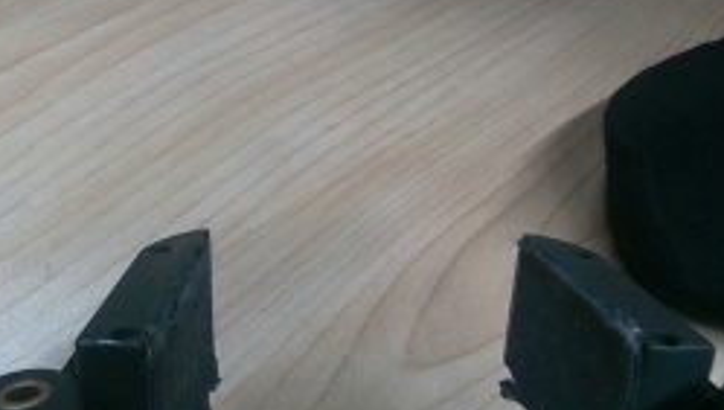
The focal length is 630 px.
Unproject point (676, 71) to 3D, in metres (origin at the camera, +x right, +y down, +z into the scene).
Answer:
(0.092, -0.039, 0.200)

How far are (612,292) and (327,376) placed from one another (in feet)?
0.20

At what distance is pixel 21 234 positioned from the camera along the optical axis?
0.13m

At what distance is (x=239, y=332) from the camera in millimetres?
125

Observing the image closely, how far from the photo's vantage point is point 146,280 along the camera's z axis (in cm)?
8.2

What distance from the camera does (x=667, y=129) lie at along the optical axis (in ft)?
0.59

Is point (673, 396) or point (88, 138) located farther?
point (88, 138)

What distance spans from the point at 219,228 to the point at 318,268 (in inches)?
0.94

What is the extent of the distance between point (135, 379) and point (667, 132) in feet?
0.53

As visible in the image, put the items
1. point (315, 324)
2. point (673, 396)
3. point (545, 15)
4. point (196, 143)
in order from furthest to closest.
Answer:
point (545, 15) → point (196, 143) → point (315, 324) → point (673, 396)

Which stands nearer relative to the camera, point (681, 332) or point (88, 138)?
point (681, 332)

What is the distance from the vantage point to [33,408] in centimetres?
6.1

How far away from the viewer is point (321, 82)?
17.3 centimetres

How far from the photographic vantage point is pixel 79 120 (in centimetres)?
14.8

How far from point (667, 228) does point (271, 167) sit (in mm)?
95

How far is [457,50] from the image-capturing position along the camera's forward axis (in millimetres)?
192

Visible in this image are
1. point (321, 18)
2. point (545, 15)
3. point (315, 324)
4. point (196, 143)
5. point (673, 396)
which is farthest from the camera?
point (545, 15)

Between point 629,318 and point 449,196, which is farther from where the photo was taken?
point 449,196

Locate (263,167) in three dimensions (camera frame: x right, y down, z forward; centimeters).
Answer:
(-2.4, -0.9, 15.1)

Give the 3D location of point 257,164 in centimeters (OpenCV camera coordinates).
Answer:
(-2.5, -1.0, 15.1)

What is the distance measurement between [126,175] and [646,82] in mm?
148

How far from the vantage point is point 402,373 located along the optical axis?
12.7 cm

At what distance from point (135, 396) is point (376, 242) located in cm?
8.4
